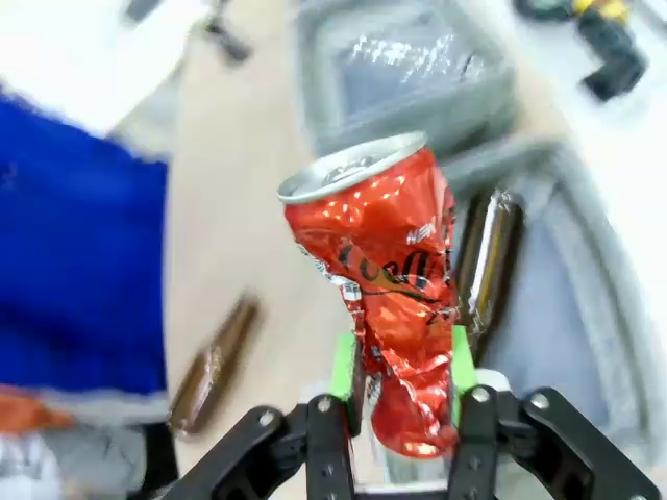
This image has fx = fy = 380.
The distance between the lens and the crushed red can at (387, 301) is 115 millimetres.
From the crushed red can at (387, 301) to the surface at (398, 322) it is 8 millimetres.
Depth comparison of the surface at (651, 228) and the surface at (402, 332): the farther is the surface at (651, 228).
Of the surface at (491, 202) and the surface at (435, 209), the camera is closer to the surface at (435, 209).
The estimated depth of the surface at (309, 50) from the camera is 406 millimetres.
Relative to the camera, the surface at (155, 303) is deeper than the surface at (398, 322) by 463 millimetres.
